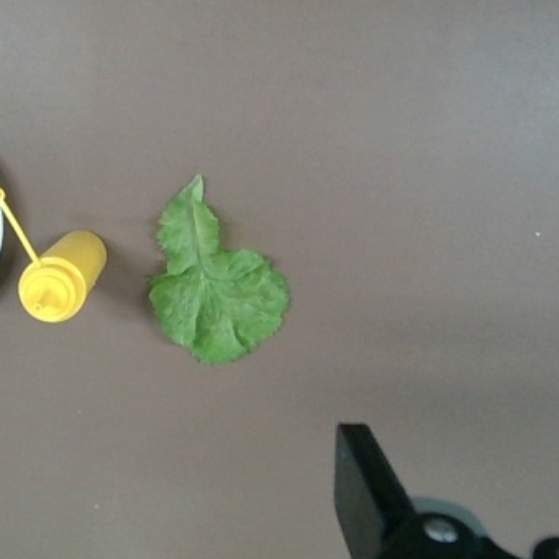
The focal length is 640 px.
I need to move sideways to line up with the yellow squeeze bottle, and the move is 80mm to the left.
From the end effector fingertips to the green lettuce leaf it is 406mm.
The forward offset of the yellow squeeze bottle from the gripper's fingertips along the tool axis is 267mm.
